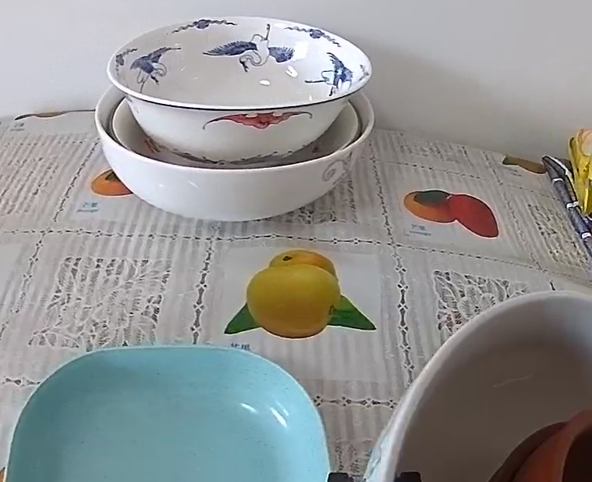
the depth at point 5,249?
(1) 165 millimeters
(2) 298 millimeters
(2) 298 millimeters
In terms of distance from the camera, does point 278,41 exceed point 228,289?
(1) Yes
(2) No
(1) Yes
Measure point 456,319 to point 542,143, straight line.
(1) 304 millimeters
(2) 210 millimeters
(1) 304 millimeters
